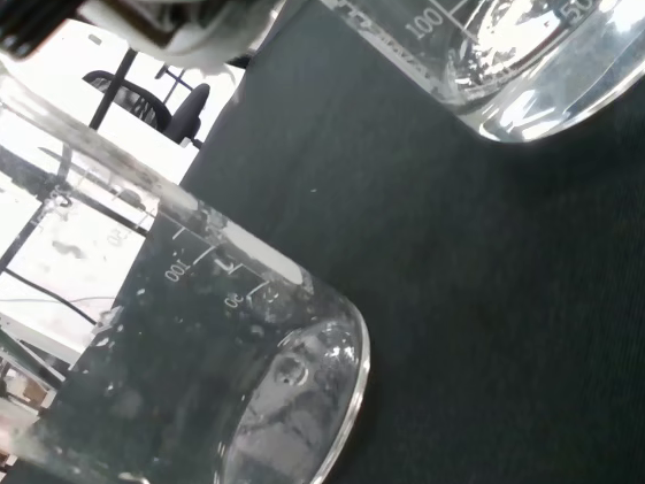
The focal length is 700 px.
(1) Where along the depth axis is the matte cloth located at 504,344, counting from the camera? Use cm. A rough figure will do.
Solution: Roughly 12 cm.
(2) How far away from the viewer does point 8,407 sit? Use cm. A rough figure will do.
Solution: Around 12 cm.
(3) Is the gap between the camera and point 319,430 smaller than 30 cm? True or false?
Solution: true
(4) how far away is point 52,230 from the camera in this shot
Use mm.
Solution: It's about 123 mm away.
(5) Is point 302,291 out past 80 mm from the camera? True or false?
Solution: true
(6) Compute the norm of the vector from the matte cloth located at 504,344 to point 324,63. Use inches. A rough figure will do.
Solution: 10 in or so.
